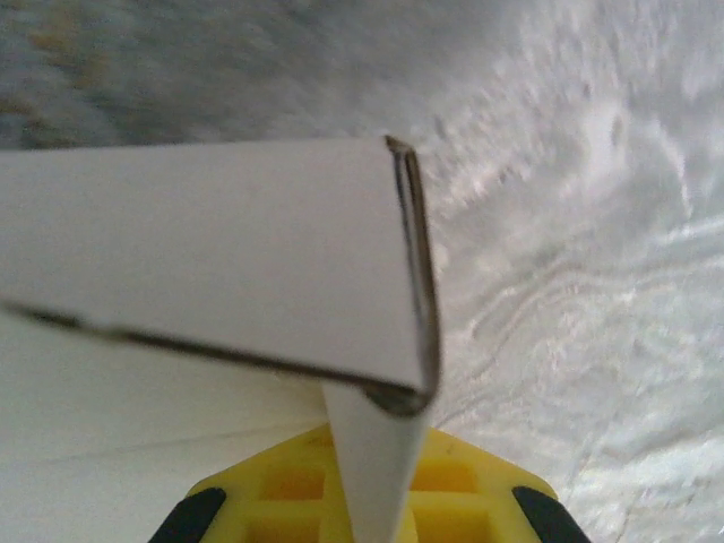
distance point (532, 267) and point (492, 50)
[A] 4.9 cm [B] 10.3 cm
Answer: A
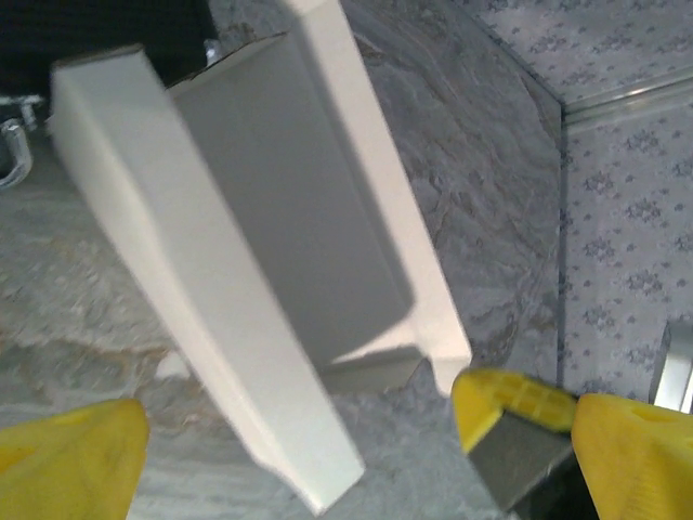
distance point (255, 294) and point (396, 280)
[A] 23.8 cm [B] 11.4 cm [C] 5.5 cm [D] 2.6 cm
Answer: B
